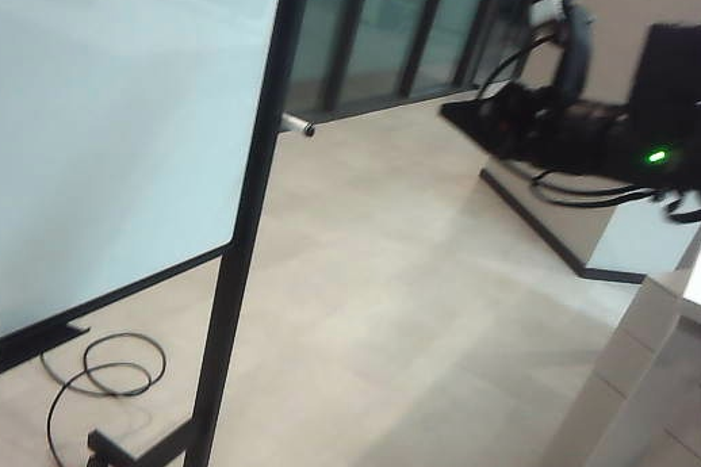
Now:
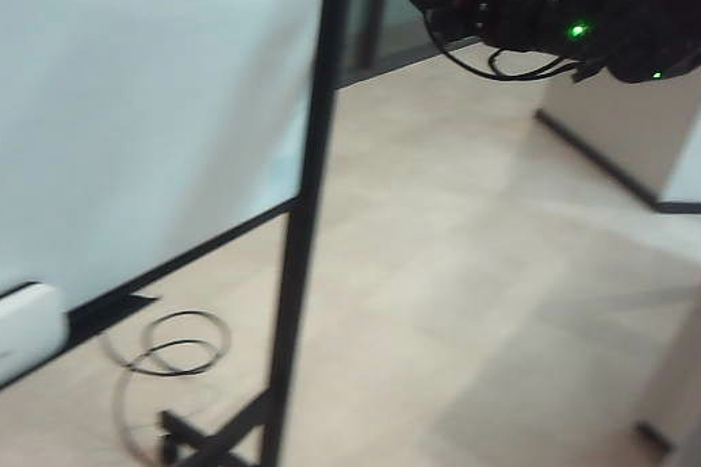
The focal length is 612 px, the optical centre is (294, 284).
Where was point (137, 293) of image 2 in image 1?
[71, 323]
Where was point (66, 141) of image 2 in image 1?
[18, 187]
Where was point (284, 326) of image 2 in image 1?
[214, 360]
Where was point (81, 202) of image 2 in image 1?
[27, 240]
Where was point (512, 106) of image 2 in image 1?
[459, 163]
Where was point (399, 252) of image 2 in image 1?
[341, 293]
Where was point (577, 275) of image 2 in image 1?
[502, 329]
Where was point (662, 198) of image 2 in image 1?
[587, 264]
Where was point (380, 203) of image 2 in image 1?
[328, 245]
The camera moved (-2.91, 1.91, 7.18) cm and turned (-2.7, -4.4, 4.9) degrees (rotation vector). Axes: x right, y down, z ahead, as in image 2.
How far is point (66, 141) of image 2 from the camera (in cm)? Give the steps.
Match in image 1: (18, 187)
Lens distortion: small
Corrected for the turn = (18, 187) rotated by (2.7, 4.4, -4.9) degrees = (63, 182)
Shift in y = 182 − 141 = 41 px
Pixels from centre = 182 − 284 = -102 px
Depth = (focal length × move down − pixels from centre × move ahead) / shift = (612 × 1.91 − (-102) × 7.18) / 41 = (1168.92 − (-732.36)) / 41 = 1901.28 / 41 = 46.4 cm
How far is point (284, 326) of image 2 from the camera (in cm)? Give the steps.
Match in image 1: (214, 360)
Lens distortion: small
Corrected for the turn = (214, 360) rotated by (2.7, 4.4, -4.9) degrees = (267, 335)
Shift in x = 267 − 284 = -17 px
Pixels from centre = 267 − 294 = -27 px
Depth = (focal length × move right − pixels from centre × move ahead) / shift = (612 × (-2.91) − (-27) × 7.18) / (-17) = (-1780.92 − (-193.86)) / (-17) = -1587.06 / (-17) = 93.4 cm
